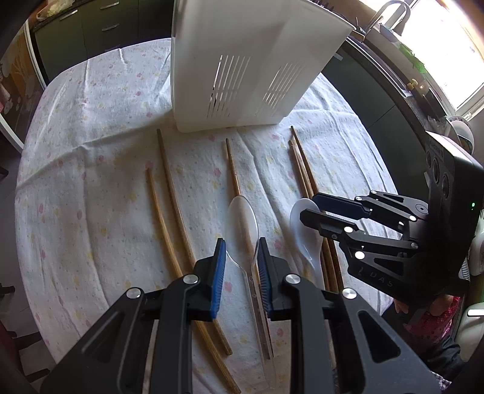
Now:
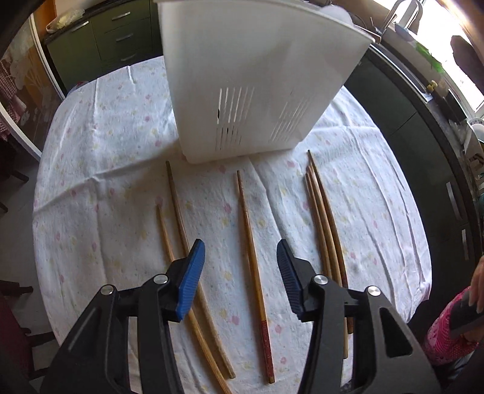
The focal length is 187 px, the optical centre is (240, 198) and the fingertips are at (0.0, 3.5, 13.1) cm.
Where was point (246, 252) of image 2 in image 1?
[236, 215]
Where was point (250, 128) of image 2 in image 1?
[241, 99]
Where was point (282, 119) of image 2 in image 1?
[270, 91]
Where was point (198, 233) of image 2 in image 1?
[188, 195]
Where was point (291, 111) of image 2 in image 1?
[279, 84]
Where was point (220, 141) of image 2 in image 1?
[212, 109]
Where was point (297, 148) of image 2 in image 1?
[281, 123]
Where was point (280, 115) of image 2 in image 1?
[269, 87]
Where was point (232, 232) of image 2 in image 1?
[221, 194]
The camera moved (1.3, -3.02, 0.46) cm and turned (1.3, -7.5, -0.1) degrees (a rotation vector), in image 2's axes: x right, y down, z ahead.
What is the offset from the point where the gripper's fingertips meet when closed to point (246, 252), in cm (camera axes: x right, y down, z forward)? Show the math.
Match in image 1: (236, 215)
Lens distortion: small
With the camera's turn undone = (236, 215) rotated by (-1.3, 7.5, 0.1) degrees = (261, 219)
Parallax in y = 219 − 252 = -33 px
Pixels from centre = 219 − 198 = 21 px
Depth = (focal length × move down − pixels from centre × move ahead) ÷ parallax = (187 × (-3.02) − 21 × 0.46) ÷ (-33) = (-564.74 − 9.66) ÷ (-33) = -574.4 ÷ (-33) = 17.4 cm
Right of the camera ≈ 0.6 cm
Down from the camera ≈ 5.2 cm
From the fingertips = (right, down, depth) − fingertips = (0.6, 5.2, 17.4) − (0.0, 3.5, 13.1) = (0.6, 1.7, 4.3) cm
Is that point where the fingertips would close? no
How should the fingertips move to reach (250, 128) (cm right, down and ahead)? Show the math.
Match in image 1: (241, 99)
Lens distortion: too large to triangulate
Estimated depth ≈ 15.3 cm
Right of the camera ≈ 0.9 cm
Down from the camera ≈ -6.0 cm
From the fingertips = (right, down, depth) − fingertips = (0.9, -6.0, 15.3) − (0.0, 3.5, 13.1) = (0.9, -9.5, 2.2) cm
Is that point where the fingertips would close? no
